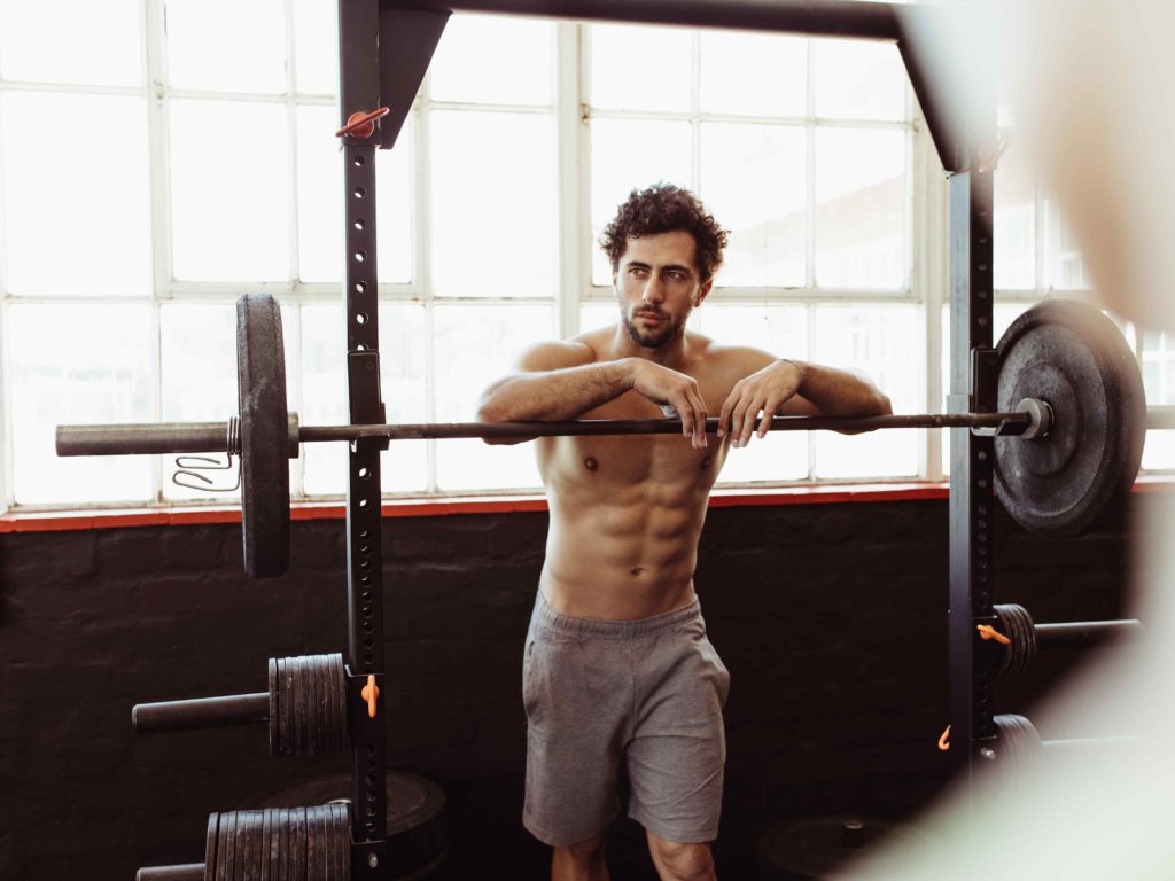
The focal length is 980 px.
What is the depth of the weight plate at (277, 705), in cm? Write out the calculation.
Edges: (279, 658), (279, 754)
Actual size ≈ 14.0 cm
Apparent size = 754 - 658 = 96 px
Distance = focal length × actual size / apparent size = 980 × 14.0 / 96 = 142.9 cm
